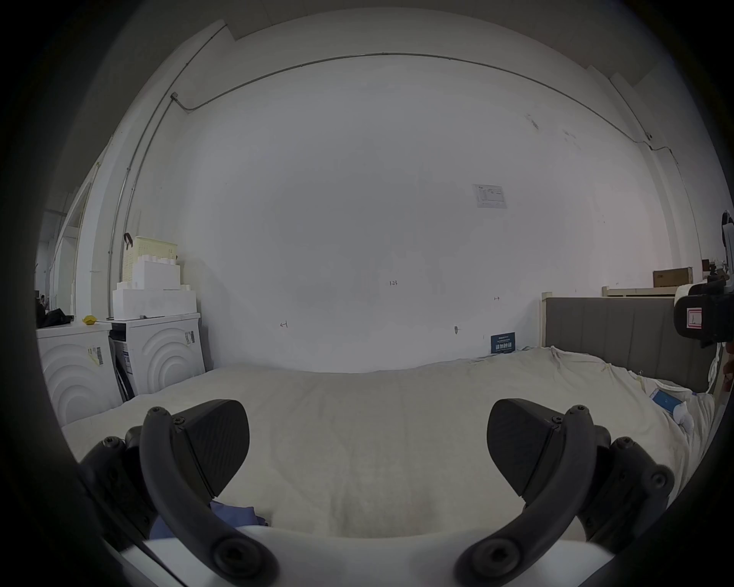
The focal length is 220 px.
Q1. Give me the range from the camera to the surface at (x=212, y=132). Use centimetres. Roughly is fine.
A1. 128 centimetres

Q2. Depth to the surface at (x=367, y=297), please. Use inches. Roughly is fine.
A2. 46 inches

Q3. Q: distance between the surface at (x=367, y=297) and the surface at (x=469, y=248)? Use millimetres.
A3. 648 millimetres

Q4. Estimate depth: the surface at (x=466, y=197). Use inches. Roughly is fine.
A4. 45 inches

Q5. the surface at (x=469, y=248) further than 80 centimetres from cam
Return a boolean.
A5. true

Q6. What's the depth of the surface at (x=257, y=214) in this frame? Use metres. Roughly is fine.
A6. 1.22 metres

